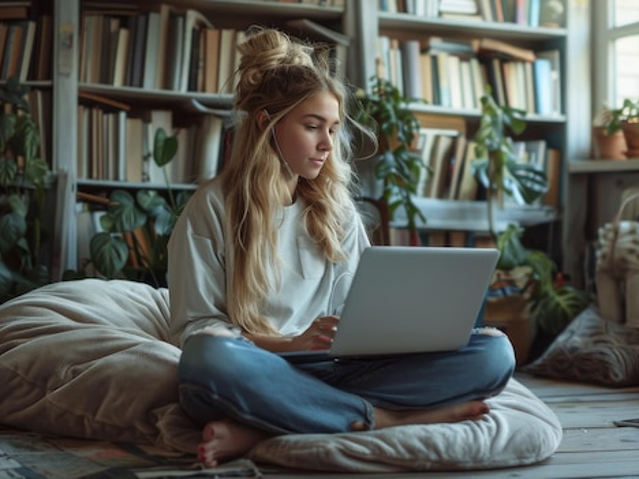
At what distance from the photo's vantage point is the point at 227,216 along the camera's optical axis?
2.81 m

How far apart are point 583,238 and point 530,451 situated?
8.49 feet

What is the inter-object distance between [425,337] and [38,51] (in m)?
2.43

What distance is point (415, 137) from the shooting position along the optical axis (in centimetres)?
468

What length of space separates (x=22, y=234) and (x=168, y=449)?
172 cm

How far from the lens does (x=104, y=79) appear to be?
14.8 feet

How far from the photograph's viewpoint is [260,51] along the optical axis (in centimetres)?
294

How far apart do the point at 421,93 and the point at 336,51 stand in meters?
0.39

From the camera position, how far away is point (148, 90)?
4.51 m

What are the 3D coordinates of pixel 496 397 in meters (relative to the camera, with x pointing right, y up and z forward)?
(0.42, -0.37, 2.90)

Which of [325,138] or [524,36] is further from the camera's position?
[524,36]

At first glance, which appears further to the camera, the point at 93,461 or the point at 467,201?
the point at 467,201

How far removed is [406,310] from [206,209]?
1.99 feet

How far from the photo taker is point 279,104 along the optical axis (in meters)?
2.88

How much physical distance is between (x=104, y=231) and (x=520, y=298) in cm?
159

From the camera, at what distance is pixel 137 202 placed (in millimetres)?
4447

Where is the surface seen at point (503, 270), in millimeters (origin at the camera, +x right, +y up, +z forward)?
(707, -121, 4740)

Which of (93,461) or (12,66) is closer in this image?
(93,461)

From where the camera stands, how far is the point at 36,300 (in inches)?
125

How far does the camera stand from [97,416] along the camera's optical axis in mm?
2696

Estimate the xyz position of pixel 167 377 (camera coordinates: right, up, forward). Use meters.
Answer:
(-0.33, -0.30, 2.67)
